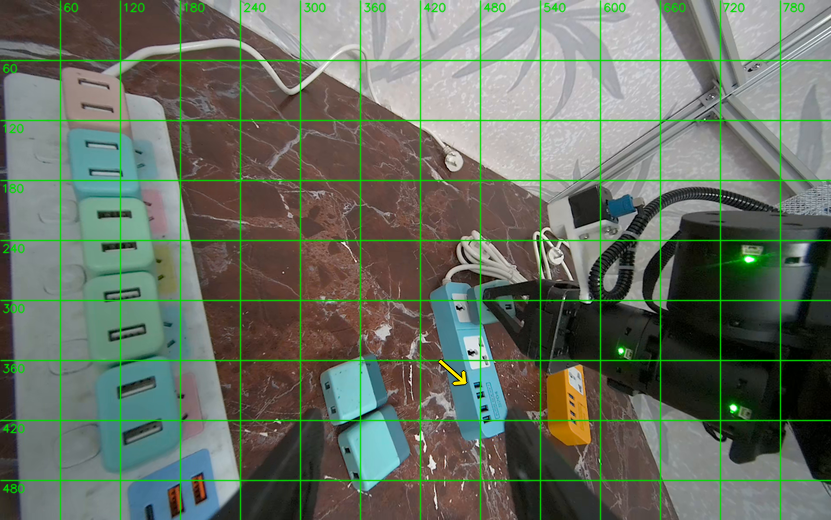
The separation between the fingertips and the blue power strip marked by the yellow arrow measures 9in.
